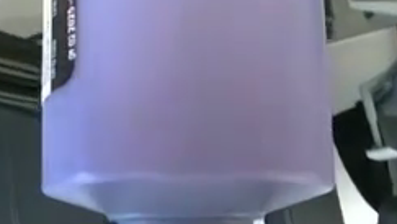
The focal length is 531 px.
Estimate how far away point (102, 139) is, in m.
0.075
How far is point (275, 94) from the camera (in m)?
0.074
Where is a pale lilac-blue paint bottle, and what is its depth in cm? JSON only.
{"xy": [188, 33], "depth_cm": 7.3}
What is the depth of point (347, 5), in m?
2.380
